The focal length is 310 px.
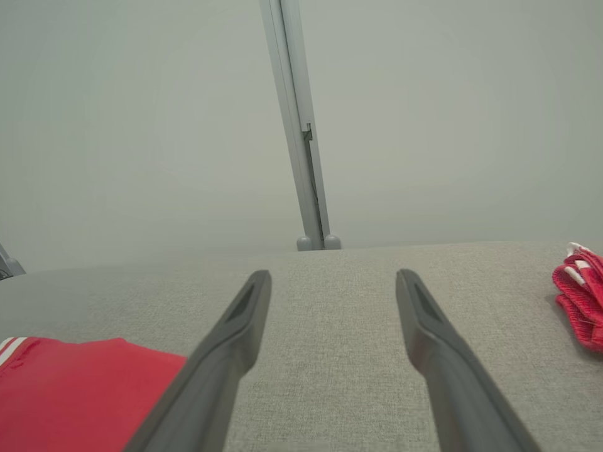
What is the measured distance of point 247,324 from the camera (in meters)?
0.081

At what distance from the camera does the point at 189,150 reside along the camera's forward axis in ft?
2.488

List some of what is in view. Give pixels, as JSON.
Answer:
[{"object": "garment", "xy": [52, 395]}]

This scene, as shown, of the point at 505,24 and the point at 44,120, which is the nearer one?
the point at 505,24

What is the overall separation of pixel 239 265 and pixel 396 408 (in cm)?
28.8

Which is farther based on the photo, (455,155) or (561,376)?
(455,155)

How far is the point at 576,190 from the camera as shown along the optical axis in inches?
23.35

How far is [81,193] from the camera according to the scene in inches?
34.26

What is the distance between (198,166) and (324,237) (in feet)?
1.131

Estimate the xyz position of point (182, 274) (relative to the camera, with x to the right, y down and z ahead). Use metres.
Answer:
(-0.165, 0.067, 0.439)

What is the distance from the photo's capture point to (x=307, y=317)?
0.972 ft

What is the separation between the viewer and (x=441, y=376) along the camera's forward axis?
0.066 metres

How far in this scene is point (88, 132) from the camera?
2.598 ft

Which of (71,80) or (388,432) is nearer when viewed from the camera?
(388,432)

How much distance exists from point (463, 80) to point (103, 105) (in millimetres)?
778

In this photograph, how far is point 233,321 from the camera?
3.23 inches

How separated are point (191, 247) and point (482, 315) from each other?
768 millimetres

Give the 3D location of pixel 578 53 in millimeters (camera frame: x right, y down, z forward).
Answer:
(486, -307, 509)
